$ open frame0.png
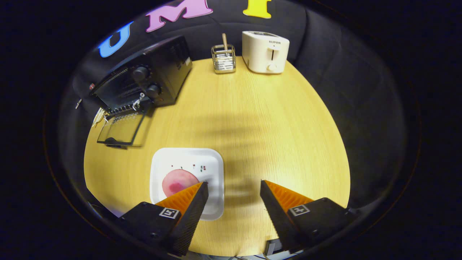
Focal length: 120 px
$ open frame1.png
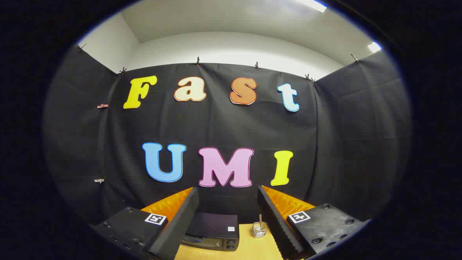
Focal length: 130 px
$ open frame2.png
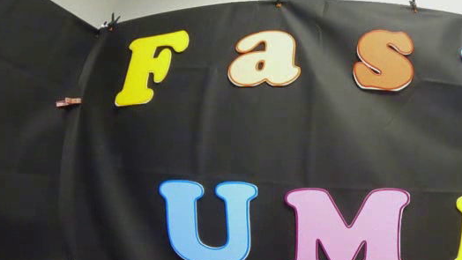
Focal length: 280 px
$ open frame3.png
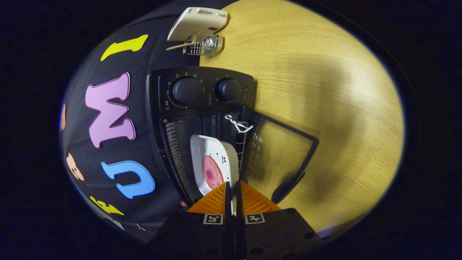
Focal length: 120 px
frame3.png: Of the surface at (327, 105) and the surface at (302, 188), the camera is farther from the surface at (302, 188).
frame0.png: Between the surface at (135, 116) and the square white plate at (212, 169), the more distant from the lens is the surface at (135, 116).
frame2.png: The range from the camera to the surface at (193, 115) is 90.3 centimeters.
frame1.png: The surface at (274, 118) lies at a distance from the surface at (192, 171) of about 67.4 centimeters.
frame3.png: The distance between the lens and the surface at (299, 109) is 17.4 centimeters.
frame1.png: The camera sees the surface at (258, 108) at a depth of 81.6 centimeters.
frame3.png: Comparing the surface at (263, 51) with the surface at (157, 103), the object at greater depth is the surface at (263, 51).
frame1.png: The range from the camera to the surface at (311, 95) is 89.0 centimeters.
